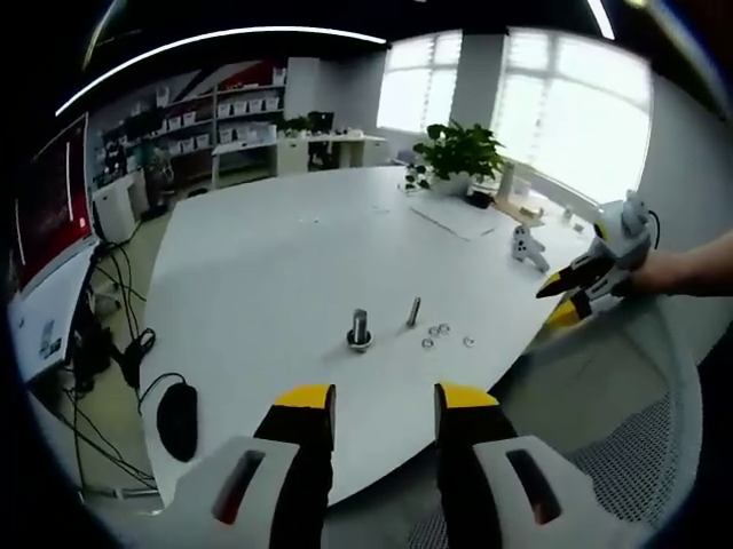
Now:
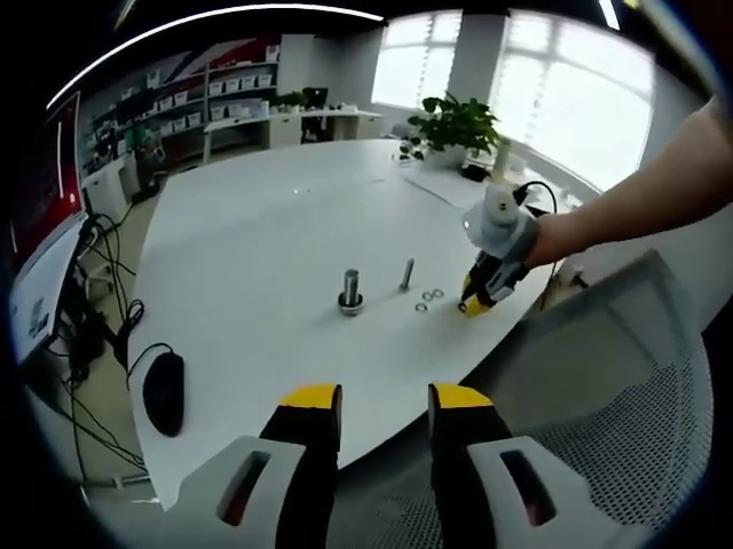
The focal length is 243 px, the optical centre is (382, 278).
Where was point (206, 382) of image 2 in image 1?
[218, 413]
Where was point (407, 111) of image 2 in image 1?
[412, 135]
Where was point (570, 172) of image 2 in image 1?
[575, 191]
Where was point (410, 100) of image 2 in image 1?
[415, 124]
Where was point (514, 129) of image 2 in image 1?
[517, 152]
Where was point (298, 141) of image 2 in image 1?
[305, 166]
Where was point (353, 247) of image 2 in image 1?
[360, 282]
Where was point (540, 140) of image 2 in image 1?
[543, 160]
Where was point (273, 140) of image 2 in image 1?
[280, 165]
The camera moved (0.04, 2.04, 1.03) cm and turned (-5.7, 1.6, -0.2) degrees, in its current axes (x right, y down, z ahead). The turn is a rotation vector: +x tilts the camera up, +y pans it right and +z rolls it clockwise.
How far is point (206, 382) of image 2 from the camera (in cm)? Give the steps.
In image 1: (218, 413)
Lens distortion: too large to triangulate
Depth ≈ 22.2 cm
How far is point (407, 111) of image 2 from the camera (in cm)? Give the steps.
In image 1: (412, 135)
Lens distortion: too large to triangulate
Depth ≈ 302.9 cm
